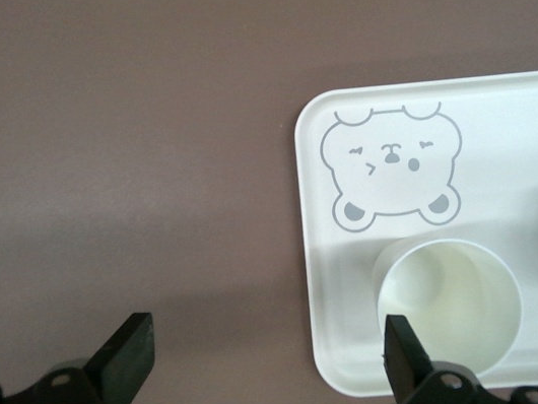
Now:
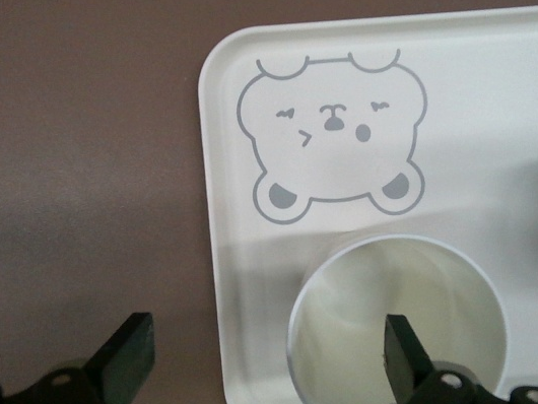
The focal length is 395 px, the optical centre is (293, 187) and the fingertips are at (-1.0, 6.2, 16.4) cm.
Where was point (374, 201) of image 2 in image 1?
[422, 215]
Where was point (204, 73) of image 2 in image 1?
[299, 123]
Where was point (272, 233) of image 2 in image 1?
[347, 239]
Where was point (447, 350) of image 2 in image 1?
[480, 327]
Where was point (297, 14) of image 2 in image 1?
[364, 78]
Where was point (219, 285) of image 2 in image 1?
[310, 277]
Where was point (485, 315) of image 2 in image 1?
[508, 301]
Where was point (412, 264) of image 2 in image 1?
[453, 262]
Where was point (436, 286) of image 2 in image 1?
[473, 279]
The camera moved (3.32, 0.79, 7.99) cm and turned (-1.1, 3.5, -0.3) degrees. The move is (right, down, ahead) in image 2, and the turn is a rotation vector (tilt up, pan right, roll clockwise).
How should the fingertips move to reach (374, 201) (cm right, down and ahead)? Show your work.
Match in image 1: (422, 215)
Lens distortion: small
Corrected for the turn = (422, 215) rotated by (1.1, -3.5, 0.3) degrees = (396, 208)
Shift in x = 396 - 374 = 22 px
Pixels from centre = 396 - 293 = 103 px
Depth = (focal length · move right - pixels from centre · move ahead) / shift = (395 · 3.32 - 103 · 7.99) / 22 = (1311.4 - 822.97) / 22 = 488.43 / 22 = 22.2 cm
Right of the camera = (x - centre x) · depth / focal length = (374 - 293) · 22.2 / 395 = 4.6 cm
Down from the camera = (y - centre y) · depth / focal length = (201 - 187) · 22.2 / 395 = 0.8 cm
Offset = (right, down, depth) - fingertips = (4.6, 0.8, 22.2) - (-1.0, 6.2, 16.4) = (5.6, -5.4, 5.8) cm
Would closing now pinch that exact spot? no
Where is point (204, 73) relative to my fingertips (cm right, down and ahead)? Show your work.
Match in image 1: (299, 123)
Lens distortion: small
Corrected for the turn = (299, 123) rotated by (1.1, -3.5, 0.3) degrees = (275, 115)
Shift in x = 275 - 204 = 71 px
Pixels from centre = 275 - 293 = -18 px
Depth = (focal length · move right - pixels from centre · move ahead) / shift = (395 · 3.32 - (-18) · 7.99) / 71 = (1311.4 - (-143.82)) / 71 = 1455.22 / 71 = 20.5 cm
Right of the camera = (x - centre x) · depth / focal length = (204 - 293) · 20.5 / 395 = -4.6 cm
Down from the camera = (y - centre y) · depth / focal length = (73 - 187) · 20.5 / 395 = -5.9 cm
Offset = (right, down, depth) - fingertips = (-4.6, -5.9, 20.5) - (-1.0, 6.2, 16.4) = (-3.6, -12.1, 4.1) cm
Would closing now pinch that exact spot? no
